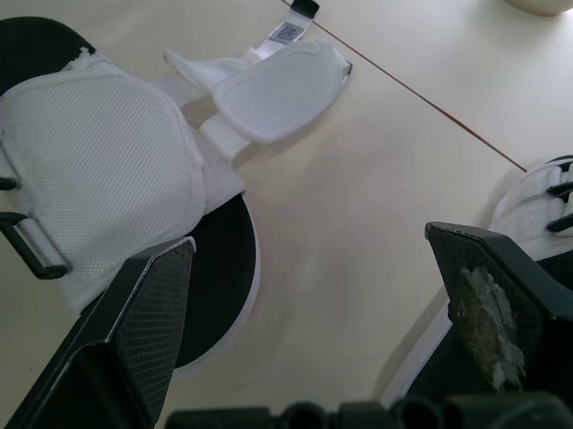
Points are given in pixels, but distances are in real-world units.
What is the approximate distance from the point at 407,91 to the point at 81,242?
0.244 meters

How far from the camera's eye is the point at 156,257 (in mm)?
81

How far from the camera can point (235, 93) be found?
6.64 inches

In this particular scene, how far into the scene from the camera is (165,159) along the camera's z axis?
0.142m

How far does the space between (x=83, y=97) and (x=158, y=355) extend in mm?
123

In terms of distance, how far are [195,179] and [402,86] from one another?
0.199 metres

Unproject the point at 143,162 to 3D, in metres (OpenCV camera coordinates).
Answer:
(-0.057, -0.021, 0.139)

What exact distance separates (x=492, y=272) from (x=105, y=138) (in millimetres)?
142

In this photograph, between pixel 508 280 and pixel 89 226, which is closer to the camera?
pixel 508 280

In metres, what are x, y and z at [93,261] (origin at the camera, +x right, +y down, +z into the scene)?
(-0.071, 0.017, 0.129)

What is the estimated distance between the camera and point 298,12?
277 millimetres

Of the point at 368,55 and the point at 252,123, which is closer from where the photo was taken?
the point at 252,123

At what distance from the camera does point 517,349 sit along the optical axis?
65 millimetres

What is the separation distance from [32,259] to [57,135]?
52 mm

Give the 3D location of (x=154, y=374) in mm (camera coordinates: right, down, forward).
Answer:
(-27, 33, 72)

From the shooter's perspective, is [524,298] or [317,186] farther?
[317,186]

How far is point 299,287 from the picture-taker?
0.612ft

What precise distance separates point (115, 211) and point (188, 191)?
2.8 cm

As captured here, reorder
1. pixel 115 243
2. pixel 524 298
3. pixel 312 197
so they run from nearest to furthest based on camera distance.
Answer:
1. pixel 524 298
2. pixel 115 243
3. pixel 312 197

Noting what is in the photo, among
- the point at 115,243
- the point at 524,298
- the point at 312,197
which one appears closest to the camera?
the point at 524,298

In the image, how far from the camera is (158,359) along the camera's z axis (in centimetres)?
7.3

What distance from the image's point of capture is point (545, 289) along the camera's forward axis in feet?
0.202

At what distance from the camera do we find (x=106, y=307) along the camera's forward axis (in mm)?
65
